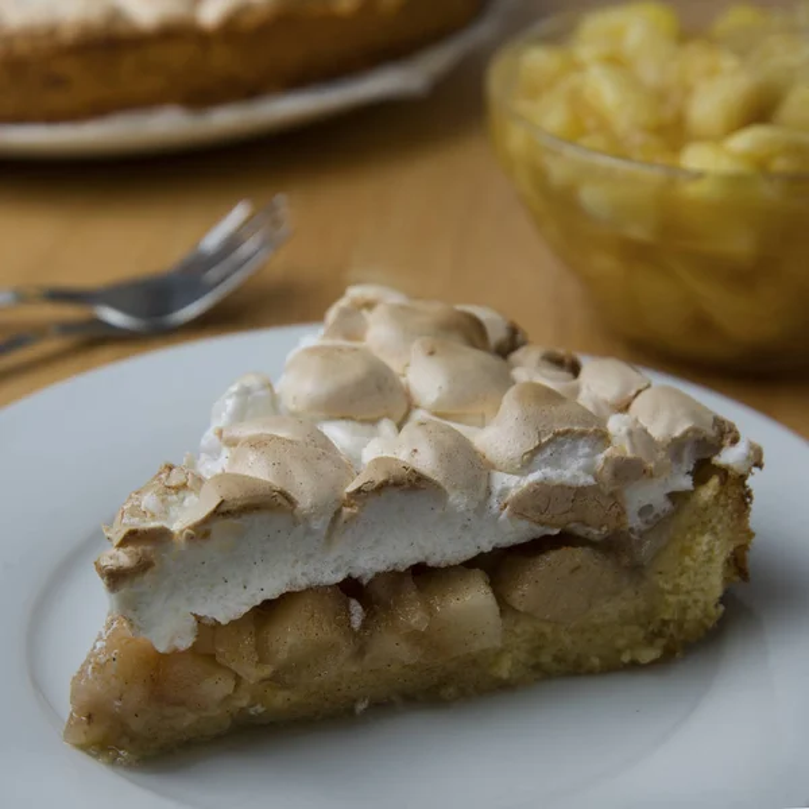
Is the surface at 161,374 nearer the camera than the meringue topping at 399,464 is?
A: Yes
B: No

B

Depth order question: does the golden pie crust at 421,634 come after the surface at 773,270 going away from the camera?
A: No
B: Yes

A

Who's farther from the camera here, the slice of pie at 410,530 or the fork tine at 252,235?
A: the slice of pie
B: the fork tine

B

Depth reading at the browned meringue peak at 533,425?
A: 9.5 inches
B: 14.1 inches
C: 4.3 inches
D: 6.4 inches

B

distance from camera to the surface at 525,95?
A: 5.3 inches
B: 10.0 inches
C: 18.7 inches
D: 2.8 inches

C

